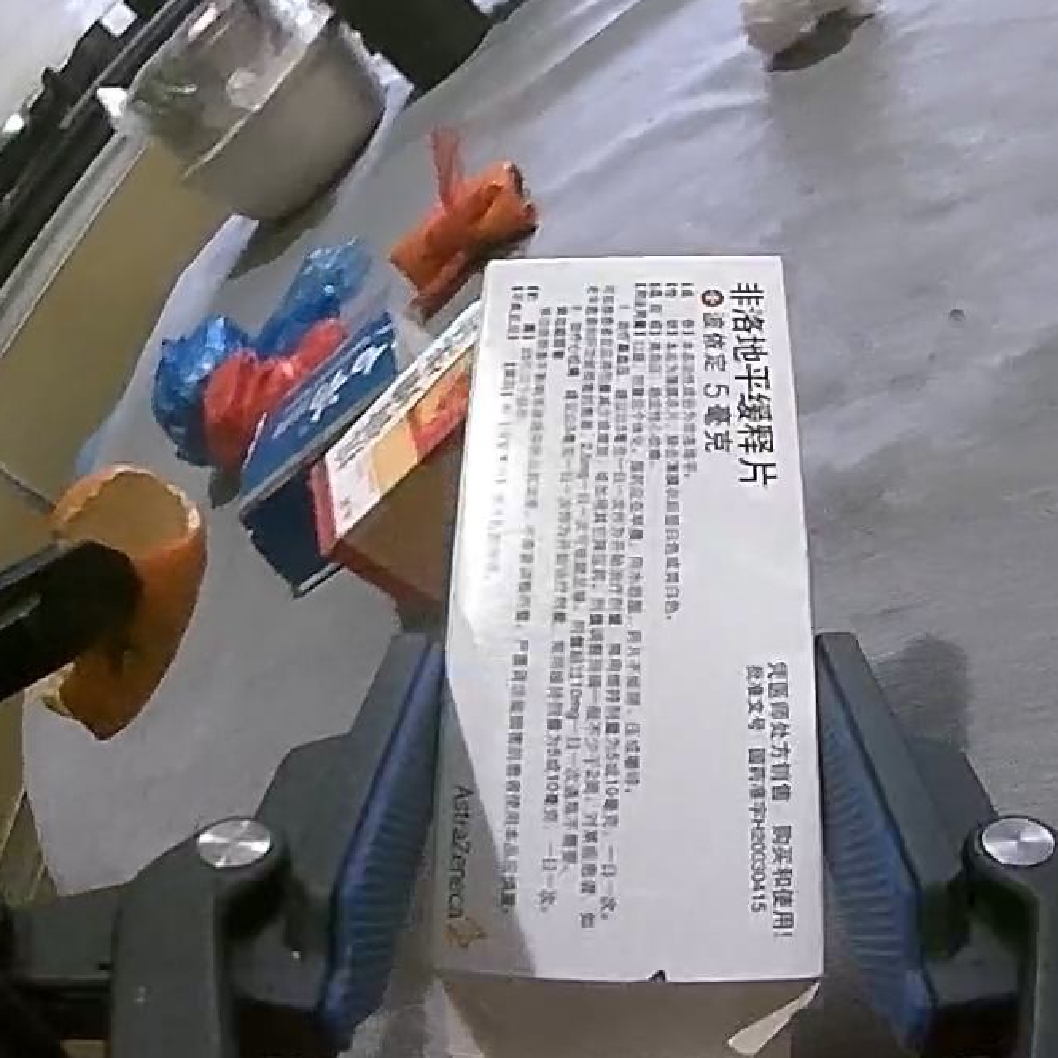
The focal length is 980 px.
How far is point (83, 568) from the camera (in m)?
0.163
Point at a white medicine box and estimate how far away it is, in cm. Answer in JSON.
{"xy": [637, 600], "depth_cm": 11.8}
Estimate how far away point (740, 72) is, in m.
0.381
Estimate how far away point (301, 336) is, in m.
0.438
